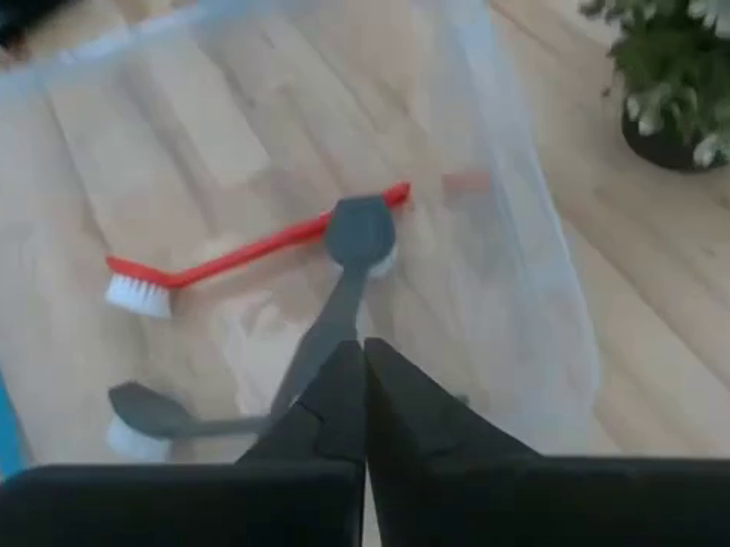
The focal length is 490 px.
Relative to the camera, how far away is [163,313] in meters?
0.302

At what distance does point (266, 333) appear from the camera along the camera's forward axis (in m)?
0.297

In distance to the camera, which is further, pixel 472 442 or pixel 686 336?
pixel 686 336

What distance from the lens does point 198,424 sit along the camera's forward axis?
0.277 meters

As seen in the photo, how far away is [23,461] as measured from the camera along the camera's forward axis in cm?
29.7

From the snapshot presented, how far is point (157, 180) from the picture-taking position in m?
0.354

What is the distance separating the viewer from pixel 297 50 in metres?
0.369

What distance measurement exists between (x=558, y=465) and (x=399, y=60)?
1.152 ft

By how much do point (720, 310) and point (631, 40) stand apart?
154 mm

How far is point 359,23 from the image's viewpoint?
1.200 feet

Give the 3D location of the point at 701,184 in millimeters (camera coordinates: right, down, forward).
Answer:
(180, -48, 283)

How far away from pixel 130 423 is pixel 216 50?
11.50 inches

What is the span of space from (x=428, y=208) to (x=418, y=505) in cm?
25.2

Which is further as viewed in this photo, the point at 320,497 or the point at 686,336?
the point at 686,336

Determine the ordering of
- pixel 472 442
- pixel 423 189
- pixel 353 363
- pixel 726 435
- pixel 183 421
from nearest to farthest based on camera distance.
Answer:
pixel 472 442 → pixel 353 363 → pixel 726 435 → pixel 183 421 → pixel 423 189

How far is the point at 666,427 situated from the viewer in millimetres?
247

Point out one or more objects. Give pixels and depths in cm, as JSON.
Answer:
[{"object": "red brush", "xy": [259, 248], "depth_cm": 30.1}]

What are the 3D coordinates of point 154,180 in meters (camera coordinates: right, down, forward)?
(-0.158, -0.070, 0.354)
